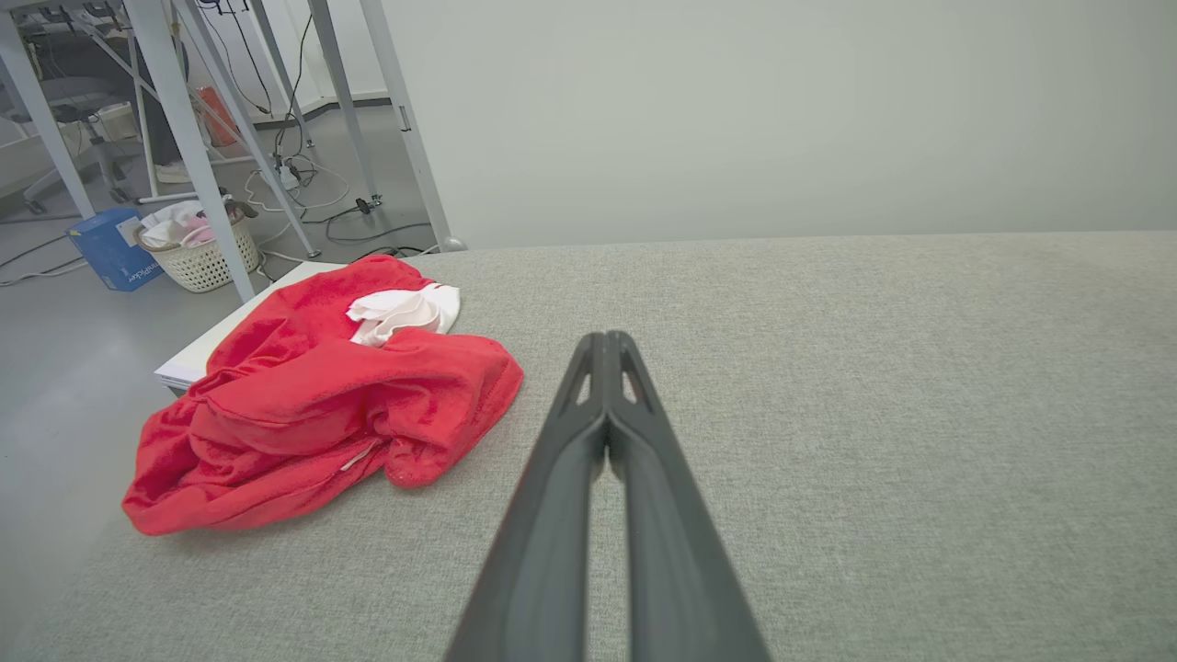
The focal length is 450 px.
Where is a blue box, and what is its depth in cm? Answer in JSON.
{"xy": [124, 265], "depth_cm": 119.1}
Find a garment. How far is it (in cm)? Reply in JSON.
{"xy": [313, 410], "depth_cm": 22.1}
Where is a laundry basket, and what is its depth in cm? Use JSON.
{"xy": [194, 265], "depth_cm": 111.8}
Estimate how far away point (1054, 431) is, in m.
0.236
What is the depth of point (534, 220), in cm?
71.2
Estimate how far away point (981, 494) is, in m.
0.215
